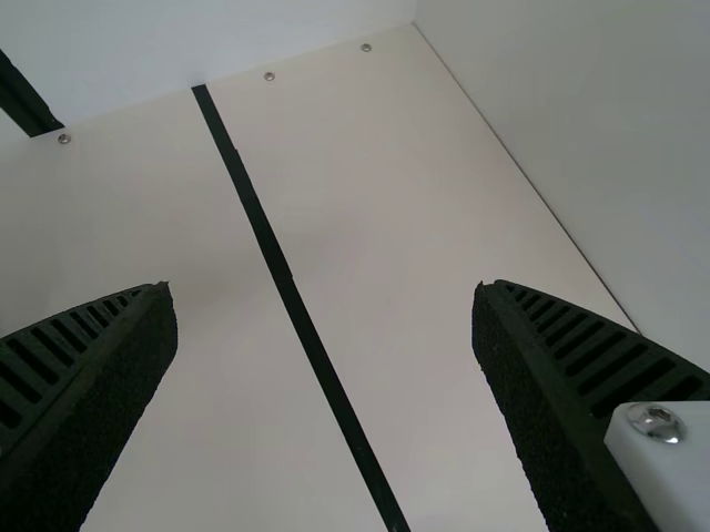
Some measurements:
Q: Between point 137,175 and point 90,483, how far is it? Use cm. Reply in plain English.
A: 48.7 cm
Q: Compared with point 277,58, is point 174,194 closer to the camera? Write 1 for yes and 0 for no.
A: 1
Q: How much depth separates point 90,483 from point 183,51? Use cm. Reply in plain English.
A: 42.7 cm.
Q: What distance separates point 137,175 from the camera? Use cm. Reply in plain English.
A: I'd say 49.5 cm.
Q: From this vantage point, how far off is point 549,290? Use cm. Reply in plain English.
A: I'd say 46.2 cm.
Q: Camera distance of point 48,155? Use cm. Reply in plain English.
A: Close to 50.0 cm.
Q: Distance between point 183,51 and point 277,58 please
Use cm. Reply in plain English.
A: Approximately 12.1 cm.
